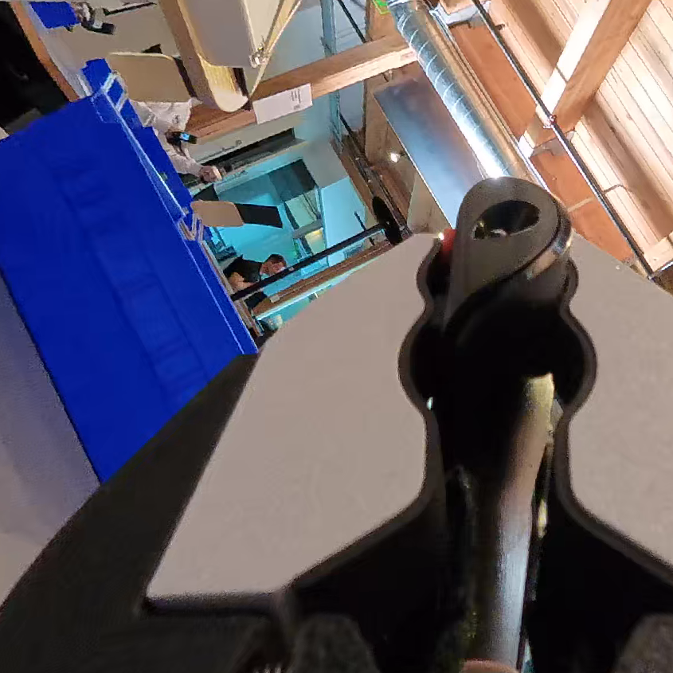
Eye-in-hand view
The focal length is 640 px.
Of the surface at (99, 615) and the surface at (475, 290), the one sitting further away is the surface at (475, 290).
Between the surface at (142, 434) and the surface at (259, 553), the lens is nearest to the surface at (259, 553).
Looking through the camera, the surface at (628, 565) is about 62 mm away.
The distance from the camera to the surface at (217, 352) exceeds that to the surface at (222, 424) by 334 mm.
